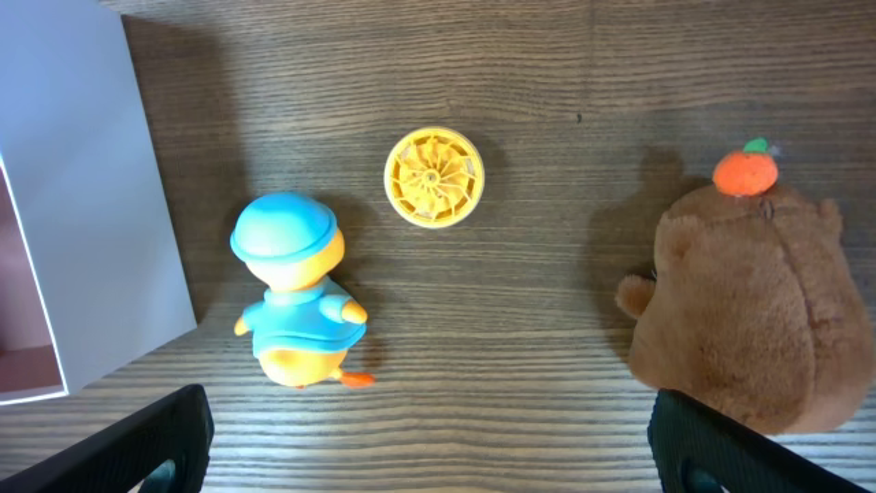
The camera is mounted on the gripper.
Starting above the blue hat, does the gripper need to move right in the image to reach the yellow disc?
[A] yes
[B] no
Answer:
[A] yes
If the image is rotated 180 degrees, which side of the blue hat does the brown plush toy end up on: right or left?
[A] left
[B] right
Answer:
[A] left
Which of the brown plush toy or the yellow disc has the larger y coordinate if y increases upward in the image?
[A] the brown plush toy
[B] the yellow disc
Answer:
[B] the yellow disc
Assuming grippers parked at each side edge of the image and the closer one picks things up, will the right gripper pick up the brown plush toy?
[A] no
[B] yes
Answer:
[B] yes
